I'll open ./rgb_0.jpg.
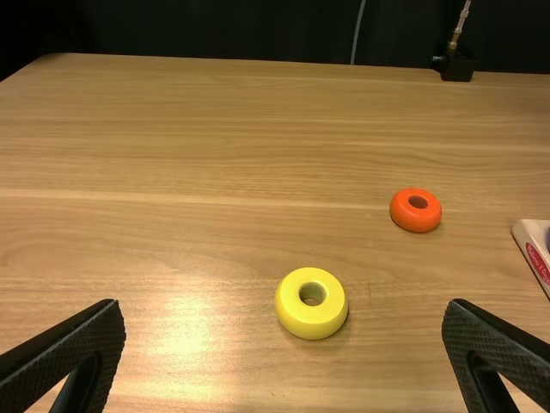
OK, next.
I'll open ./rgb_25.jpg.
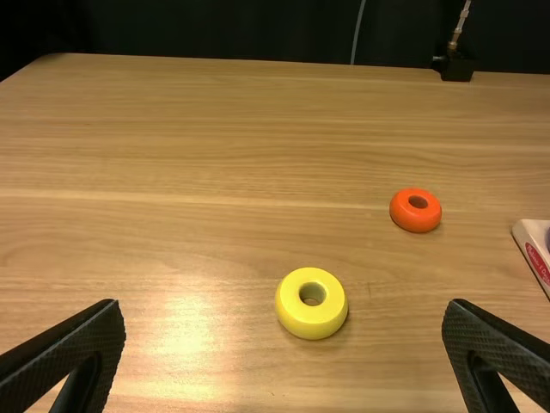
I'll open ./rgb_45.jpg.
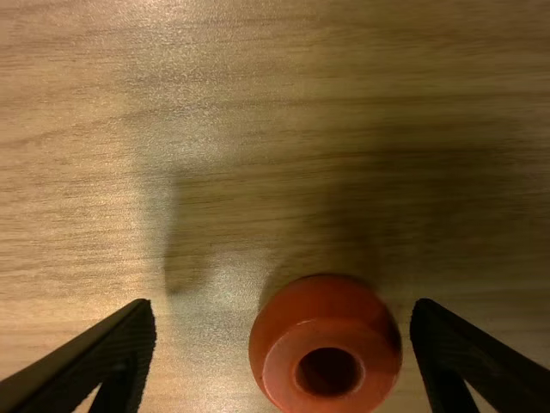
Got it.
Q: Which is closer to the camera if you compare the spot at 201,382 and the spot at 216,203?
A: spot at 216,203
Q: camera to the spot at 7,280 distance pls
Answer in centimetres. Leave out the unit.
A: 10.4
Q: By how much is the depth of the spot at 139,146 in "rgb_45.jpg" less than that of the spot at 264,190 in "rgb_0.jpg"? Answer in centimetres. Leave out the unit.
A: 23.6
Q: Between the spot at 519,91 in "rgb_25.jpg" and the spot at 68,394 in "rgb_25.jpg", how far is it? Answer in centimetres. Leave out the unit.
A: 64.9
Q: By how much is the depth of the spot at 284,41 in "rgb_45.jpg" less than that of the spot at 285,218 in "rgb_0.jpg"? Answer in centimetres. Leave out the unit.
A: 21.8
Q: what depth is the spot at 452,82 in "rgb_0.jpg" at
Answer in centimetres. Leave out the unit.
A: 53.2
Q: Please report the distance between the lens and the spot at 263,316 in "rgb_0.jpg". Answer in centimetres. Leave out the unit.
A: 22.9
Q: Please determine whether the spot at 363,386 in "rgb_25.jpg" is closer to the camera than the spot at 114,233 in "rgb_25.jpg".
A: yes
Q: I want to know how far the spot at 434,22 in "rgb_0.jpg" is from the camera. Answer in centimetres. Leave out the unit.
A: 53.6
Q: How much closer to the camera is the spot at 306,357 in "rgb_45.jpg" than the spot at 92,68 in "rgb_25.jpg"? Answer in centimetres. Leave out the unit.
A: 43.4
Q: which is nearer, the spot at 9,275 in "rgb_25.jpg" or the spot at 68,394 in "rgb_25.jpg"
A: spot at 68,394 in "rgb_25.jpg"
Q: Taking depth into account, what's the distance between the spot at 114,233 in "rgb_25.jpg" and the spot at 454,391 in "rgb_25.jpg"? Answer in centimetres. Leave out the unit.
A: 27.0
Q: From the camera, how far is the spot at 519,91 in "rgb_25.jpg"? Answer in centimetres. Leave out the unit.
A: 51.6
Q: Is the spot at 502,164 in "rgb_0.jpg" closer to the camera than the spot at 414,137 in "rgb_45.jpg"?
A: no
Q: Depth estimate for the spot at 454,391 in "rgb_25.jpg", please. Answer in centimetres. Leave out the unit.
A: 19.7
